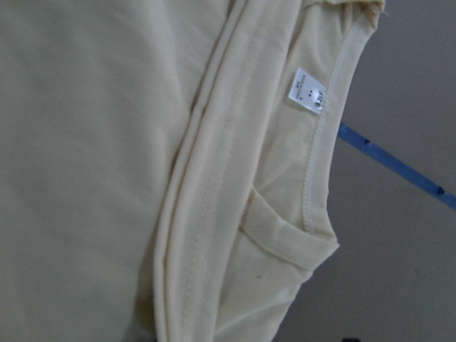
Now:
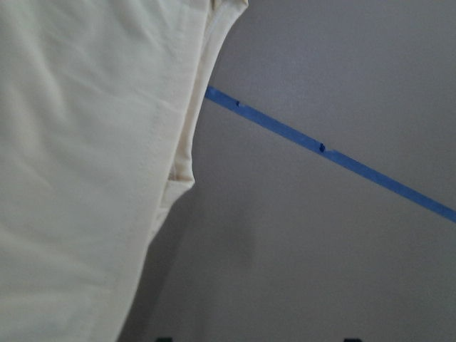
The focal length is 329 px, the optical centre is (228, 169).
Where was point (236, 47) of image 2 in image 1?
[361, 75]
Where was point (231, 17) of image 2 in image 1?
[360, 42]
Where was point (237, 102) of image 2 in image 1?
[366, 140]
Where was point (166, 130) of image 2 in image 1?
[306, 176]
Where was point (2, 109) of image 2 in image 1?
[144, 155]
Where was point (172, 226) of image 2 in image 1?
[309, 287]
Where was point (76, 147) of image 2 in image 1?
[224, 202]
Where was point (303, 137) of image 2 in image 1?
[423, 180]
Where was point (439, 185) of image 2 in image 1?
out of view
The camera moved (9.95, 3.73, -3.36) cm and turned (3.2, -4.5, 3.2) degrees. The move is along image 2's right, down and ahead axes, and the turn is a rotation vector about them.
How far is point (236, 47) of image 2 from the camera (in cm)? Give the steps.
Same point in image 1: (361, 75)
Lens distortion: small
Without the rotation = (361, 75) rotated by (-3.2, 4.5, -3.2) degrees = (385, 84)
Disparity in x = 385 - 236 = 149 px
Pixels from centre = 385 - 228 = 157 px
Depth = (focal length * move right - pixels from centre * move ahead) / disparity = (329 * 9.95 - 157 * (-3.36)) / 149 = (3273.55 - (-527.52)) / 149 = 3801.07 / 149 = 25.5 cm
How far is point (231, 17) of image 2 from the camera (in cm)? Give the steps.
Same point in image 1: (360, 42)
Lens distortion: small
Without the rotation = (360, 42) rotated by (-3.2, 4.5, -3.2) degrees = (381, 51)
Disparity in x = 381 - 231 = 150 px
Pixels from centre = 381 - 228 = 153 px
Depth = (focal length * move right - pixels from centre * move ahead) / disparity = (329 * 9.95 - 153 * (-3.36)) / 150 = (3273.55 - (-514.08)) / 150 = 3787.63 / 150 = 25.3 cm
